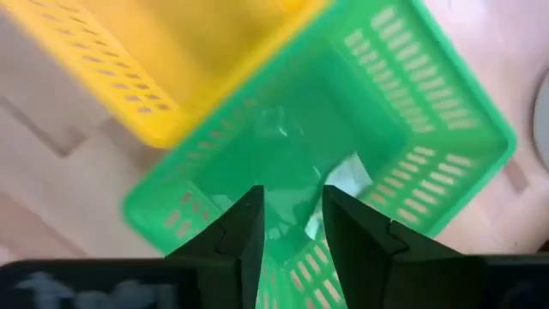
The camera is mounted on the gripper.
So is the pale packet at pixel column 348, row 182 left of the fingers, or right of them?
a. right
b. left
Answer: a
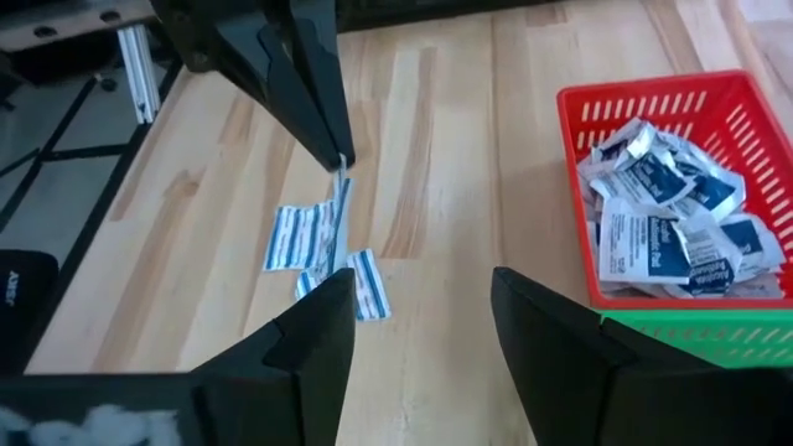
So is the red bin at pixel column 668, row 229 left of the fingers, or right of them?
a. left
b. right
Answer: b
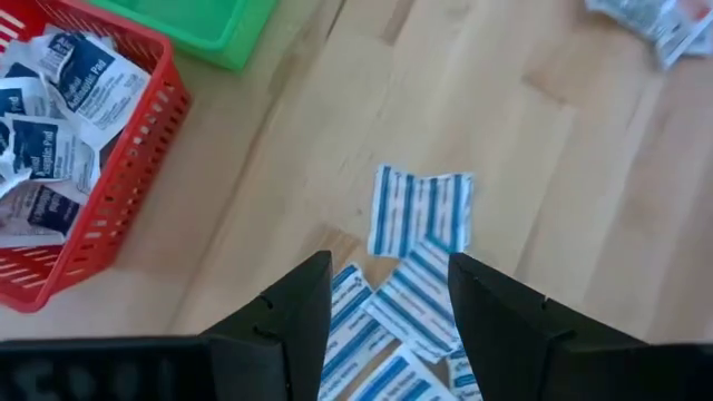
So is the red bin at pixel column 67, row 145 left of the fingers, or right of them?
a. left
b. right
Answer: a
